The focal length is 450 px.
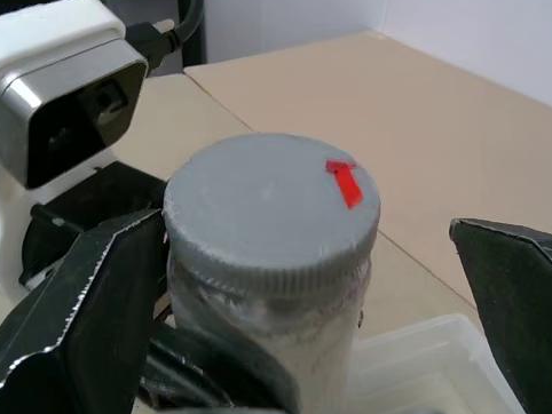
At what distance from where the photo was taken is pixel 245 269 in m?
0.082

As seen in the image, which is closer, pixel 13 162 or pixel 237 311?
pixel 237 311

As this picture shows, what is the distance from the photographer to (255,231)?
8.7cm

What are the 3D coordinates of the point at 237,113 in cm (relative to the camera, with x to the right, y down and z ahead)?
(-4.9, -12.1, 58.2)

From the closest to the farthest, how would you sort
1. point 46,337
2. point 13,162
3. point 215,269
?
point 46,337 → point 215,269 → point 13,162

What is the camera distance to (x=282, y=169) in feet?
0.335

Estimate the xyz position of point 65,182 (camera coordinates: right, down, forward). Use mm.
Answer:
(-76, -9, 162)

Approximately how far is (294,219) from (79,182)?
10.9 cm

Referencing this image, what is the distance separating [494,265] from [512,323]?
0.011 metres

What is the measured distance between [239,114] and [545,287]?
536 mm

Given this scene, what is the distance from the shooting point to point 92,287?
0.065 meters

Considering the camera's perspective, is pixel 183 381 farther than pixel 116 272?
Yes

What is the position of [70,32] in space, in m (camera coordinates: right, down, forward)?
(-0.057, -0.048, 0.122)

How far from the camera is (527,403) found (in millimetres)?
78

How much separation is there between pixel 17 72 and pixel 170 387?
8.8 cm

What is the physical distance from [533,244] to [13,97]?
0.121 metres

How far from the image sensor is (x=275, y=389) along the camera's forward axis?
10.3cm

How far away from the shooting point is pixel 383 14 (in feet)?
2.679

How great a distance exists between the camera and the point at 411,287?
1.168ft

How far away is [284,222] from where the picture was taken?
0.090 meters

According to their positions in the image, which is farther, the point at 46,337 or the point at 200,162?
the point at 200,162

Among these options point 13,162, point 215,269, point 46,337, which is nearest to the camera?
point 46,337

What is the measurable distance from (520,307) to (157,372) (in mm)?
82
